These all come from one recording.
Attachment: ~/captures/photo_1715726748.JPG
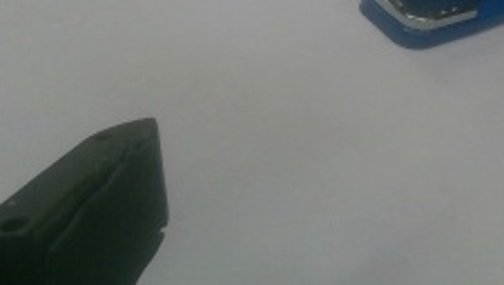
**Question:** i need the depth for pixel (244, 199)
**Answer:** 19.1 cm

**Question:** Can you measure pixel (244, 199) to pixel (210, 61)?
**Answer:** 8.9 cm

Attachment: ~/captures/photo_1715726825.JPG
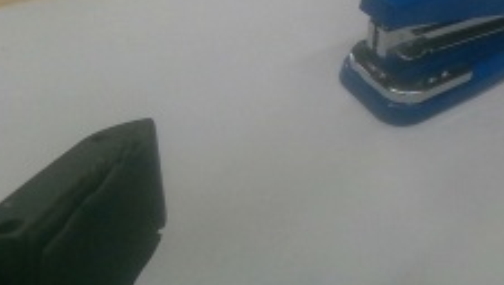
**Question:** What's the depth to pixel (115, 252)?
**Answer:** 7.9 cm

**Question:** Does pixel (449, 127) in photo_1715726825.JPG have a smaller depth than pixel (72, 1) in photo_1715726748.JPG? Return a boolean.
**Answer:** True

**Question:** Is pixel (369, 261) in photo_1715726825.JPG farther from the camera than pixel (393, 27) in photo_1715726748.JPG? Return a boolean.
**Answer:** False

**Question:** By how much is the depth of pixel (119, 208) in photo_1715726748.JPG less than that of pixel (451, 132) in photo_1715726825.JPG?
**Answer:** 14.0 cm

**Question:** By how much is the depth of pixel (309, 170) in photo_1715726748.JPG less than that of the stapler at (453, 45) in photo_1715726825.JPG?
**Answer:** 3.1 cm

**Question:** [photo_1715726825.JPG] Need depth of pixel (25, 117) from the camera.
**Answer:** 26.4 cm

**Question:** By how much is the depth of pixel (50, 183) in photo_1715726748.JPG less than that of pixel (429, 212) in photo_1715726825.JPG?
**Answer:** 11.4 cm

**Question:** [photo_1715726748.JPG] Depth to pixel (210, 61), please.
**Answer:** 25.1 cm

